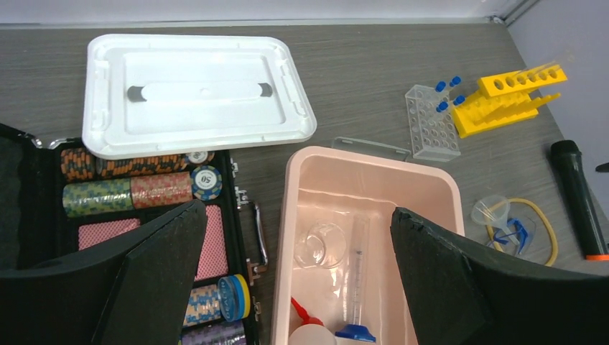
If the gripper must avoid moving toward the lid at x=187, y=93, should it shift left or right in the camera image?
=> right
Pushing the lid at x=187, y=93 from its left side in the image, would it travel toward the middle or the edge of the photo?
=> the middle
